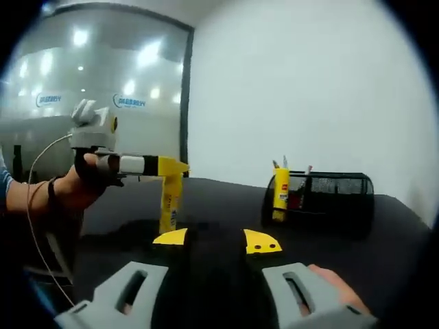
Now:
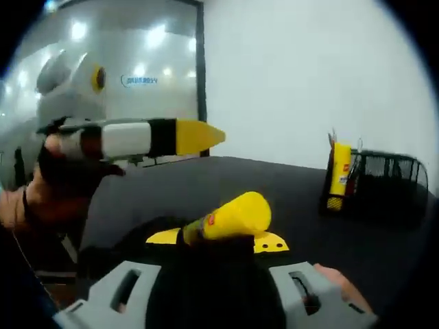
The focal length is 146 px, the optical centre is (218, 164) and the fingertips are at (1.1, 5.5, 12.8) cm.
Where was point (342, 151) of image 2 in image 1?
[281, 174]
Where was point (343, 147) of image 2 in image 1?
[282, 170]
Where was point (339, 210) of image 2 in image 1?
[282, 221]
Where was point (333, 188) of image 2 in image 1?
[275, 203]
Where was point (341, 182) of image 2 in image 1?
[281, 198]
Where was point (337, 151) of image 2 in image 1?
[277, 174]
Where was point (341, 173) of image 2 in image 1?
[280, 191]
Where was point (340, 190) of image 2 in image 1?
[281, 204]
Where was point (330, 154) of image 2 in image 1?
[274, 176]
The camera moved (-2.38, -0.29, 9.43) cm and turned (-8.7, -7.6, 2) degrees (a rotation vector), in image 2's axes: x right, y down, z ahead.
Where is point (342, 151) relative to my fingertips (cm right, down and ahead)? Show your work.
Match in image 1: (281, 174)
Lens distortion: too large to triangulate
Estimated depth ≈ 15.5 cm
Right of the camera ≈ 18.2 cm
Down from the camera ≈ -1.8 cm
From the fingertips = (right, down, depth) - fingertips = (18.2, -1.8, 15.5) - (1.1, 5.5, 12.8) = (17.1, -7.3, 2.7) cm
Is that point where the fingertips would close? no
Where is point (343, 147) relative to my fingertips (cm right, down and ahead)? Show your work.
Match in image 1: (282, 170)
Lens distortion: too large to triangulate
Estimated depth ≈ 15.4 cm
Right of the camera ≈ 18.3 cm
Down from the camera ≈ -2.5 cm
From the fingertips = (right, down, depth) - fingertips = (18.3, -2.5, 15.4) - (1.1, 5.5, 12.8) = (17.2, -8.0, 2.6) cm
Is that point where the fingertips would close? no
